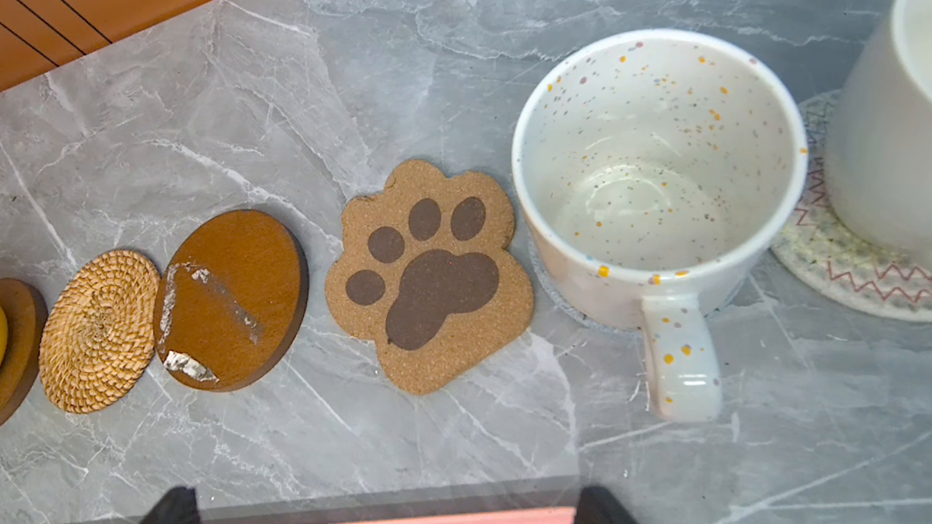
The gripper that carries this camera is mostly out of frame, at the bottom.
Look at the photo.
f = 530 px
How far would the fingers have to move in a straight line to touch the speckled cup at <659, 181>, in cm? A rough figure will do. Answer in JSON. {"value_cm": 22}
